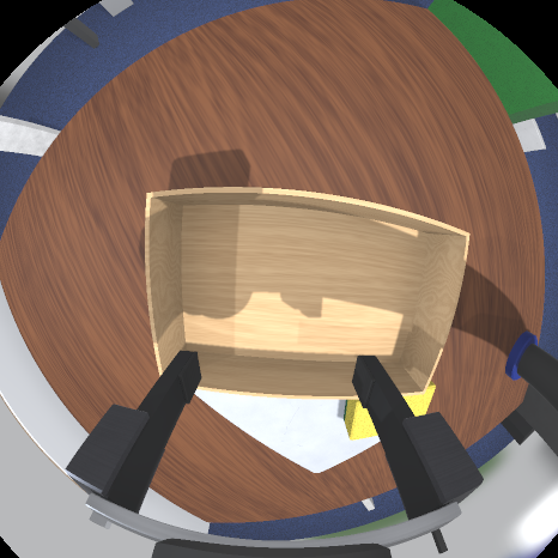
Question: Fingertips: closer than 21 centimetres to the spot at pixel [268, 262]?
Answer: Yes

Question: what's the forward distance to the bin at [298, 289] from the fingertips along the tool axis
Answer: Around 7.6 centimetres forward.

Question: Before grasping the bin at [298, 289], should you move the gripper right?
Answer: Yes

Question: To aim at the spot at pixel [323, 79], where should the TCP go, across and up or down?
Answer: Jog 4.3 centimetres to the right and 23.9 centimetres up.

